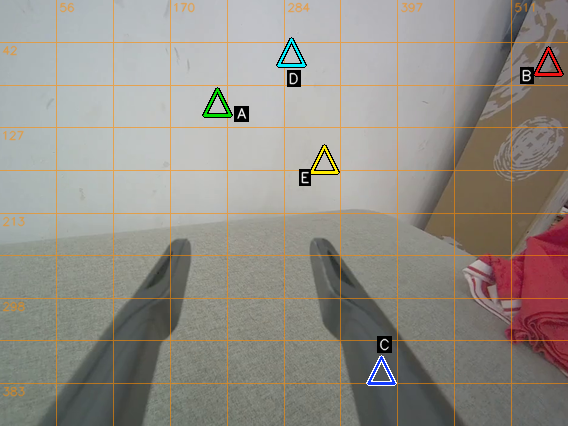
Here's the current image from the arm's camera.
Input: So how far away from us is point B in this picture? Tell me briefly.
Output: Looks like 0.712 m.
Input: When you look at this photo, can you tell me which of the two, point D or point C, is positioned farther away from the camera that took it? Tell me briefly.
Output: Point D, it's more distant.
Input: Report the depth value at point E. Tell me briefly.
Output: 0.681 m.
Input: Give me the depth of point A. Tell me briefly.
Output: Point A sits about 0.483 m away.
